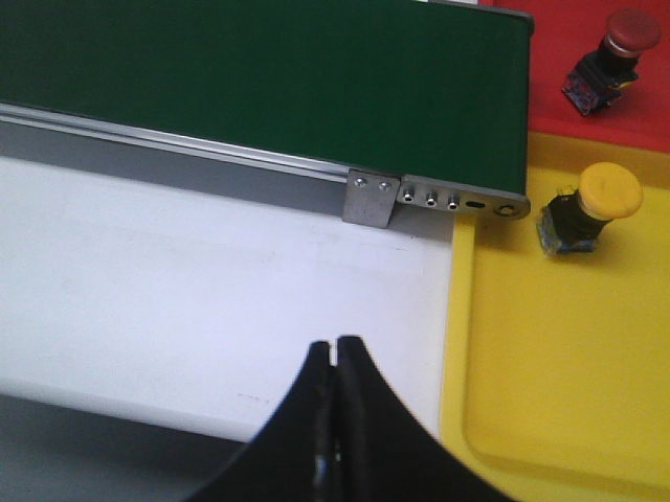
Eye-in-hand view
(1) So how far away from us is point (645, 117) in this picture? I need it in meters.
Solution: 0.428 meters
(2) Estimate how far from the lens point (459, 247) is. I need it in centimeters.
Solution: 34.2 centimeters
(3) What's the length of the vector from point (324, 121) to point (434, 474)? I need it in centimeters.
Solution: 28.6 centimeters
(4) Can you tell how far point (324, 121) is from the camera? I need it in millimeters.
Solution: 331 millimeters
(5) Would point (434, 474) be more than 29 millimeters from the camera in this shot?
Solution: yes
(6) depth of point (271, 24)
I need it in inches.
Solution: 14.3 inches
